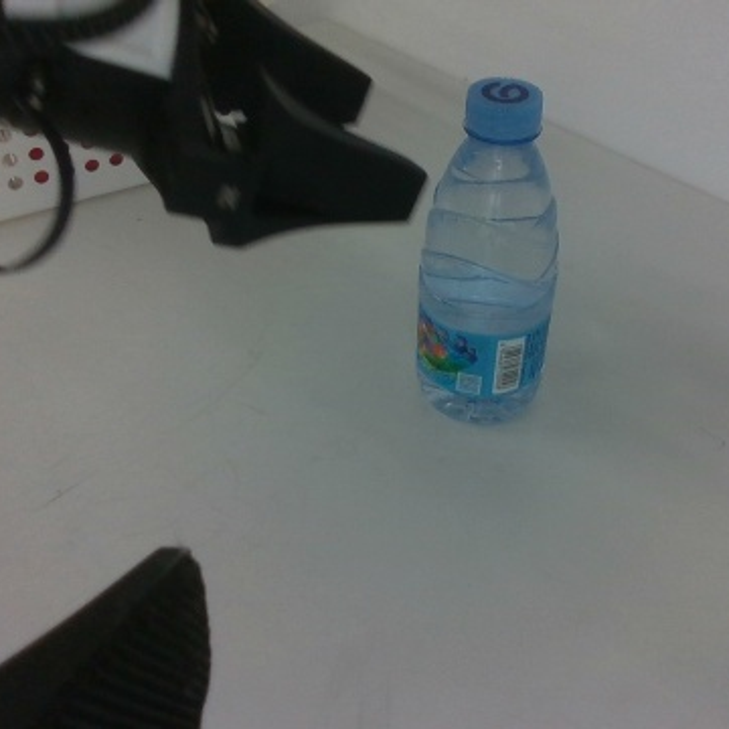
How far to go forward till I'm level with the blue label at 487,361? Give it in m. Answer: 0.293 metres
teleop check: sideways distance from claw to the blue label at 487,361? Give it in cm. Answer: 1.5 centimetres to the right
